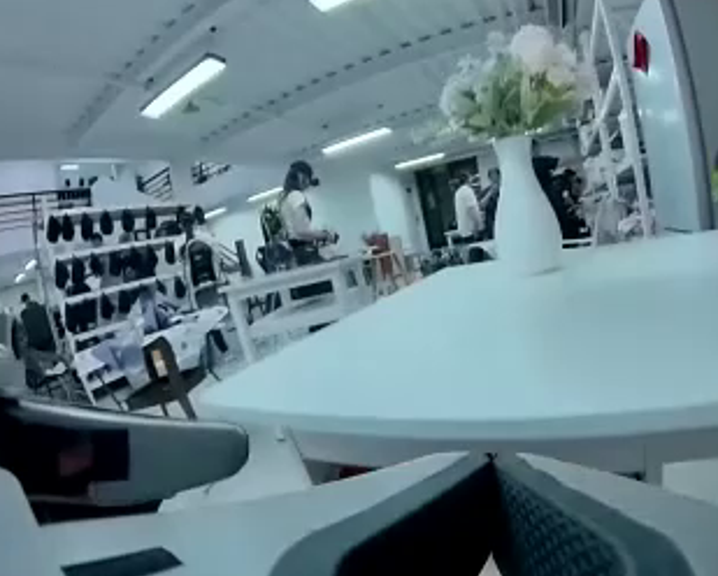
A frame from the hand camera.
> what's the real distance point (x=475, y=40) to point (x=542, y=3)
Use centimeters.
83.0 cm.
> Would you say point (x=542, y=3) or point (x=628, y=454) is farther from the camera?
Point (x=542, y=3).
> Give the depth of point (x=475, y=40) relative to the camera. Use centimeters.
319.3 cm.
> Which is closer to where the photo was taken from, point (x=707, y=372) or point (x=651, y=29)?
Point (x=707, y=372).
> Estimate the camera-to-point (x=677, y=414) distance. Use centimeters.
11.2 cm.
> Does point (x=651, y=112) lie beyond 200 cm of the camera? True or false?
False.
